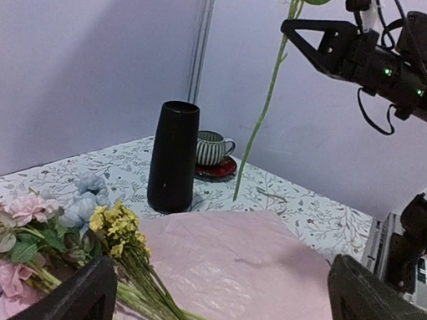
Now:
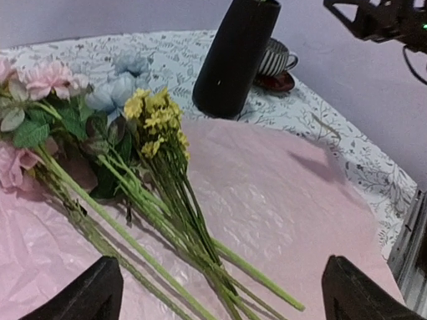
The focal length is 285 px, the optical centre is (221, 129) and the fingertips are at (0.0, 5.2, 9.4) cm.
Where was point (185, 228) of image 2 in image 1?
[158, 305]
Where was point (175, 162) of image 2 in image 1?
[139, 257]
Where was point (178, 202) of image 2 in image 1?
[148, 287]
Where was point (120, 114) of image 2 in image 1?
[88, 227]
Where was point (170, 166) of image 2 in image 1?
[137, 261]
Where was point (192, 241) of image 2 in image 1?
[165, 314]
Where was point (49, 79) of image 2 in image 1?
[29, 209]
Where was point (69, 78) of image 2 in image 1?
[44, 205]
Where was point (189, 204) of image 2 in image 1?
[157, 287]
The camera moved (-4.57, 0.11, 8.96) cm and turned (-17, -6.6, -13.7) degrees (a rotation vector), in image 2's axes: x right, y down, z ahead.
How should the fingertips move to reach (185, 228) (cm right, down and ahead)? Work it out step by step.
Match in image 1: (158, 305)
Lens distortion: too large to triangulate
Depth by eye ≈ 28.8 cm
Right of the camera ≈ -3.8 cm
Down from the camera ≈ 10.5 cm
From the fingertips = (right, down, depth) - fingertips = (-3.8, 10.5, 28.8) - (0.0, 5.2, 9.4) = (-3.8, 5.3, 19.4) cm
Between the fingers? no
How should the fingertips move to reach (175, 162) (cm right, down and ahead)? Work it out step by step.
Match in image 1: (139, 257)
Lens distortion: too large to triangulate
Depth by eye ≈ 31.8 cm
Right of the camera ≈ -5.3 cm
Down from the camera ≈ 3.8 cm
From the fingertips = (right, down, depth) - fingertips = (-5.3, 3.8, 31.8) - (0.0, 5.2, 9.4) = (-5.3, -1.4, 22.4) cm
Between the fingers? no
